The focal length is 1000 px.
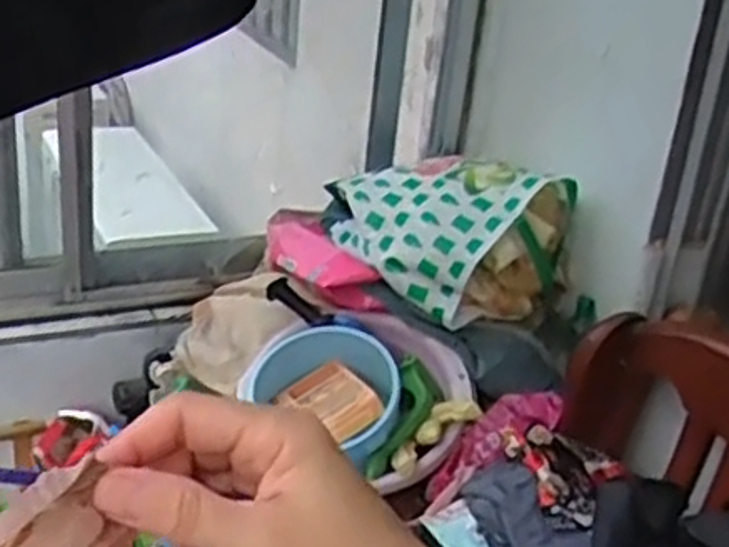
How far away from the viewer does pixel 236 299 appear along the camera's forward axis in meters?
1.633

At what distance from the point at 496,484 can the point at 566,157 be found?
53.0 cm

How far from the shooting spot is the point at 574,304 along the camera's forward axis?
153.4cm

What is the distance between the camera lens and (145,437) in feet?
1.165

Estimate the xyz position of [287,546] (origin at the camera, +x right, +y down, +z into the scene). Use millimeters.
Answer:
(-26, 92, 339)

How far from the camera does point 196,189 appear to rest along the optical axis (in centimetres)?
284.7

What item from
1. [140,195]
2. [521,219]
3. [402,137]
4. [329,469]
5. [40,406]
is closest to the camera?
[329,469]

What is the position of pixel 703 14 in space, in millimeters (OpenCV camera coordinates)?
(424, -325, 1250)

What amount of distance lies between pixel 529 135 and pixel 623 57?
0.826ft

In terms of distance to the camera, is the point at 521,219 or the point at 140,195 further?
the point at 140,195

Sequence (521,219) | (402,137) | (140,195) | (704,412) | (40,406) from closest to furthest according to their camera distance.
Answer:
(704,412)
(521,219)
(40,406)
(402,137)
(140,195)

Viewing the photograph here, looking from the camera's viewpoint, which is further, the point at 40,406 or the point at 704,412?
the point at 40,406

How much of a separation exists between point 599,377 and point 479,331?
0.628 feet

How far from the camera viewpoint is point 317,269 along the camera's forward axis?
1548 millimetres

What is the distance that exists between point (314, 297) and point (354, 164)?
1.345 ft

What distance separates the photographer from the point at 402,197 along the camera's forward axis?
154.3cm

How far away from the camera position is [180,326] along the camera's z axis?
1686 millimetres

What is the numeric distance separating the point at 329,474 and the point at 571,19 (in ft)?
4.202

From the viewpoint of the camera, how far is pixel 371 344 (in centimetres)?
142.9

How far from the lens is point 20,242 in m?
1.560

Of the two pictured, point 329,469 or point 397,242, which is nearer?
point 329,469

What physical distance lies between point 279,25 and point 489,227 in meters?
1.280

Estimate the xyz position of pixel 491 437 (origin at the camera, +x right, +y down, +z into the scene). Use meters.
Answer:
(0.181, 0.234, 1.430)
